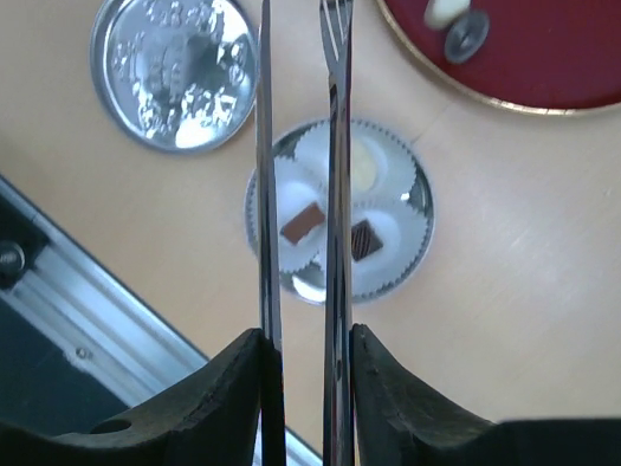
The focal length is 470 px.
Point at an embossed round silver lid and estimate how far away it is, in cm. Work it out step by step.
Location: (173, 51)
Edge pixels: (91, 70), (256, 70)
Span in pixels = 256 - 91 = 165 px
Real span: about 13.4 cm
Depth = focal length * real span / span in pixels = 470 * 13.4 / 165 = 38.2 cm
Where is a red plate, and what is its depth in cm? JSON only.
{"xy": [564, 51], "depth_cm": 34.2}
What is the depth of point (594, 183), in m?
0.36
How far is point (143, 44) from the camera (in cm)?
36.7
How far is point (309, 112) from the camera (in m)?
0.37
